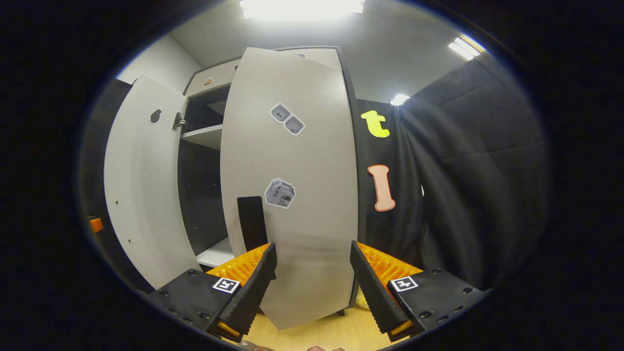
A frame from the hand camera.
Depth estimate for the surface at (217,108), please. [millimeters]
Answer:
442
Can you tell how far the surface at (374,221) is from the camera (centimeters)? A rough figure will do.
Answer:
80
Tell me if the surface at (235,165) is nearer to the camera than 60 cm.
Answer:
yes
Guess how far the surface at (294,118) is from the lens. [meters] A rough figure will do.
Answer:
0.28
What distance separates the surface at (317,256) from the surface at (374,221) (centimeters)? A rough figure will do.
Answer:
62
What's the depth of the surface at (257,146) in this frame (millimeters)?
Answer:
270
